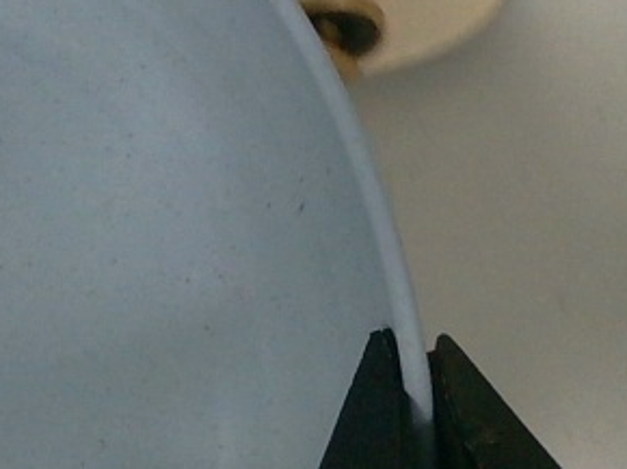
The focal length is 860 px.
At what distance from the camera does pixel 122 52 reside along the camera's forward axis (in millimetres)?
135

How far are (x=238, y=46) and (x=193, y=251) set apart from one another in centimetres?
3.1

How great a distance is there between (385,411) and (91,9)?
86mm

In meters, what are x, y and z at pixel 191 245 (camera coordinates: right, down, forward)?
(-0.018, 0.001, 0.129)

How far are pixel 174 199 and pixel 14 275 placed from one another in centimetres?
3.1

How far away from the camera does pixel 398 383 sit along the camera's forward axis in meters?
0.089

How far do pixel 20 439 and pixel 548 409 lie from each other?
16.9 centimetres

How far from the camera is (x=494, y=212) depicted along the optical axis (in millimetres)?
280

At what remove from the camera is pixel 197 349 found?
0.127 meters

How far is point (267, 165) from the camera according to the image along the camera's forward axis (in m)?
0.120

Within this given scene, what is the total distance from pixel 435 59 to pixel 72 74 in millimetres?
188

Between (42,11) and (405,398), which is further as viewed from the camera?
(42,11)

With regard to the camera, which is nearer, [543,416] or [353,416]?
[353,416]

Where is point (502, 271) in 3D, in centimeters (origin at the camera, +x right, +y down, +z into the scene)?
(5.9, 1.1, 27.2)

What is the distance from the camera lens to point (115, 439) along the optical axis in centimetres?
12.9

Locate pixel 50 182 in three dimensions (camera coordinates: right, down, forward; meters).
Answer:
(-0.043, -0.009, 0.140)

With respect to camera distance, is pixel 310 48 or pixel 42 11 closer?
pixel 310 48

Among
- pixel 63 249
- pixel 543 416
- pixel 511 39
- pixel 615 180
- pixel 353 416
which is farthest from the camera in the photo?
pixel 511 39

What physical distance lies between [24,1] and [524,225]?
0.182m

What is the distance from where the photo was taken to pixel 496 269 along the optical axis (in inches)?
10.73

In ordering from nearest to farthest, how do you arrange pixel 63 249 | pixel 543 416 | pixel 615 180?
pixel 63 249
pixel 543 416
pixel 615 180

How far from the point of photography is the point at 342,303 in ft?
0.362

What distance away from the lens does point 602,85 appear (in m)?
0.291
